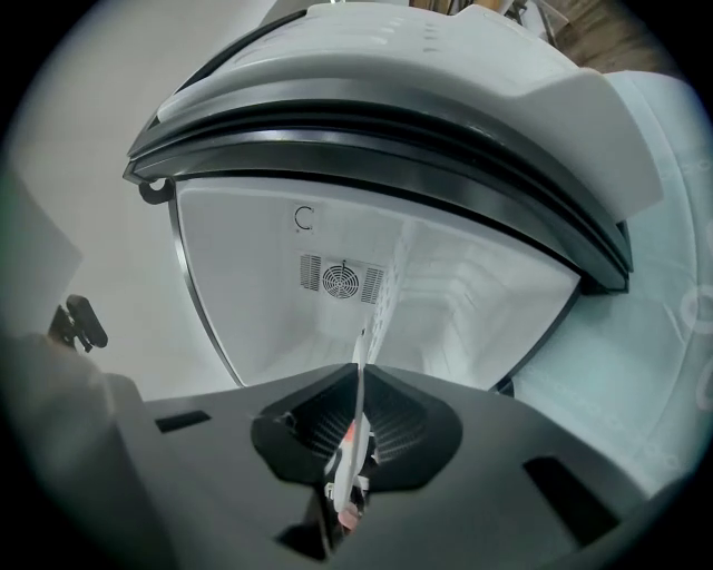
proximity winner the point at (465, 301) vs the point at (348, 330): The point at (465, 301)
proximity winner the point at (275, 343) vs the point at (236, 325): The point at (236, 325)
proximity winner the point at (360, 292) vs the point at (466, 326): The point at (466, 326)
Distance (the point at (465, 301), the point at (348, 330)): 28.5 cm
